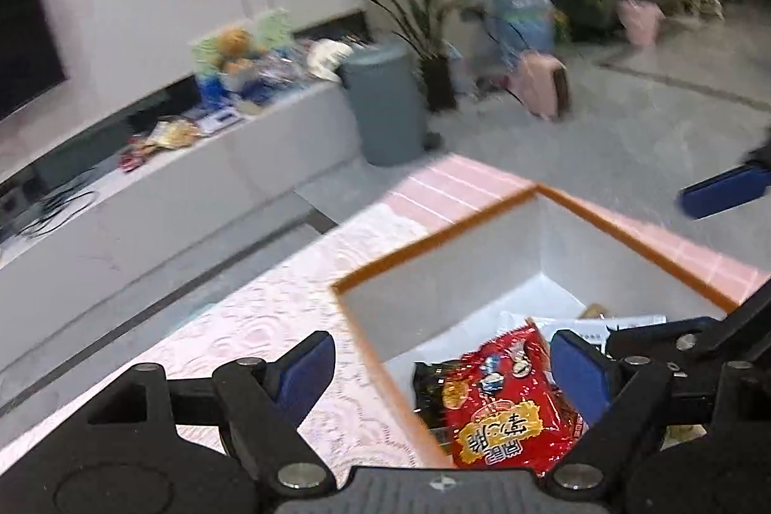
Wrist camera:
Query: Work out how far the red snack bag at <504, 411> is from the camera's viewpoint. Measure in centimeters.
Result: 29.2 cm.
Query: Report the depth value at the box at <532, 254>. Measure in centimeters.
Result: 45.6 cm.
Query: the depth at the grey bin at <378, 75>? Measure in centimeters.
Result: 141.8 cm.
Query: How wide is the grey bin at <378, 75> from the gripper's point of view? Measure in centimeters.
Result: 23.5 cm.
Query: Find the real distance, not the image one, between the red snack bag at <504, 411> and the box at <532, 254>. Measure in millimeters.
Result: 195 mm.
